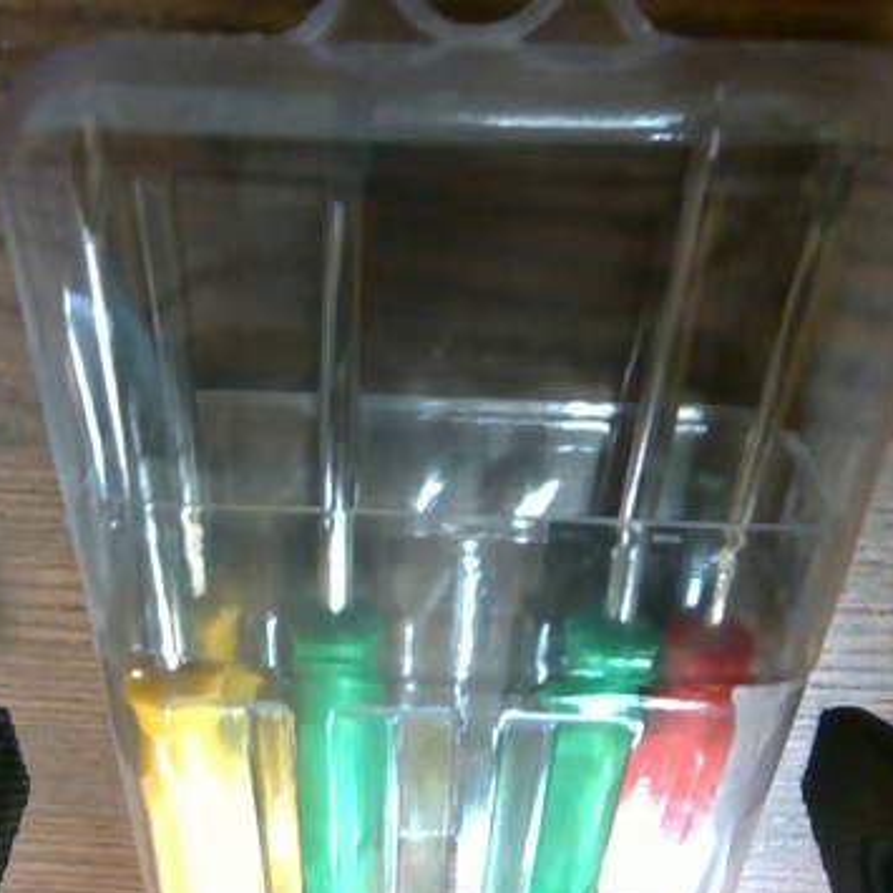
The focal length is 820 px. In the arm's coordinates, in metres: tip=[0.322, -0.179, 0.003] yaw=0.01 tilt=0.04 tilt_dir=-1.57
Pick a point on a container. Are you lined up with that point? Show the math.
Container: at (471, 277)
Where the gripper would land: (408, 749)
Error right in the image ~ 0.006 m
Error up in the image ~ 0.053 m
Image right, in the arm's axes = (cos(yaw), sin(yaw)) = (cos(0.01), sin(0.01)) = (1.000, 0.010)
Image up, in the arm's axes = (-sin(yaw), cos(yaw)) = (-0.010, 1.000)
Move = error right * image right + error up * image up = 0.006 * (1.000, 0.010) + 0.053 * (-0.010, 1.000) = (0.005, 0.053) m
Target = tip + move = (0.322, -0.179) + (0.005, 0.053) = (0.327, -0.126) m
Length of the move = sqrt(0.005**2 + 0.053**2) = 0.053 m
Lined up (within 0.02 m)? 0.053 >= 0.02, so no
